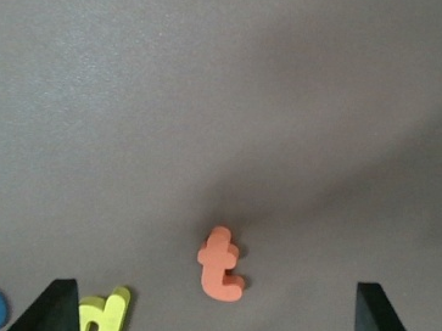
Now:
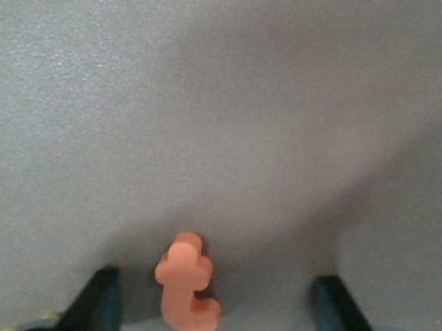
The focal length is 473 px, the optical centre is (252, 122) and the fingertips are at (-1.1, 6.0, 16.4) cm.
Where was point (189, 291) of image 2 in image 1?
[221, 269]
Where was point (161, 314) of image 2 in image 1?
[201, 284]
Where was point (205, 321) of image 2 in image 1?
[234, 291]
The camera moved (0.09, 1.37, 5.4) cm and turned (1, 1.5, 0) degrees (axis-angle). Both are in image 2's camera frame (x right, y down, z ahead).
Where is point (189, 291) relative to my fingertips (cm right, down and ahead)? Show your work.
Same point in image 1: (221, 269)
Lens distortion: small
Corrected for the turn = (221, 269) rotated by (-1, -1.5, 0) degrees = (208, 278)
Parallax in x = 208 - 189 = 19 px
Pixels from centre = 208 - 252 = -44 px
Depth = (focal length · move right - pixels from centre · move ahead) / parallax = (473 · 0.09 - (-44) · 5.4) / 19 = (42.57 - (-237.6)) / 19 = 280.17 / 19 = 14.7 cm
Right of the camera = (x - centre x) · depth / focal length = (189 - 252) · 14.7 / 473 = -2.0 cm
Down from the camera = (y - centre y) · depth / focal length = (291 - 122) · 14.7 / 473 = 5.3 cm
Offset = (right, down, depth) - fingertips = (-2.0, 5.3, 14.7) - (-1.1, 6.0, 16.4) = (-0.9, -0.7, -1.7) cm
Between the fingers? yes
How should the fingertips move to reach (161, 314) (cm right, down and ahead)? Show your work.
Same point in image 1: (201, 284)
Lens distortion: small
Corrected for the turn = (201, 284) rotated by (-1, -1.5, 0) degrees = (188, 294)
Parallax in x = 188 - 161 = 27 px
Pixels from centre = 188 - 252 = -64 px
Depth = (focal length · move right - pixels from centre · move ahead) / parallax = (473 · 0.09 - (-64) · 5.4) / 27 = (42.57 - (-345.6)) / 27 = 388.17 / 27 = 14.4 cm
Right of the camera = (x - centre x) · depth / focal length = (161 - 252) · 14.4 / 473 = -2.8 cm
Down from the camera = (y - centre y) · depth / focal length = (314 - 122) · 14.4 / 473 = 5.8 cm
Offset = (right, down, depth) - fingertips = (-2.8, 5.8, 14.4) - (-1.1, 6.0, 16.4) = (-1.7, -0.2, -2.0) cm
Between the fingers? yes
